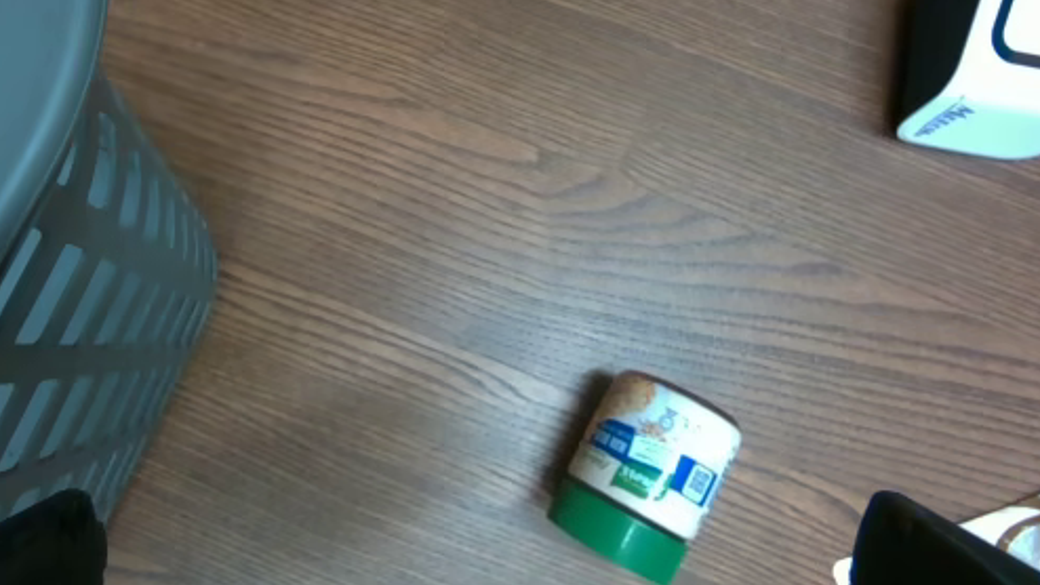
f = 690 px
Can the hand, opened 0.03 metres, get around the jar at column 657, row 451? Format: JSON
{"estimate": false}

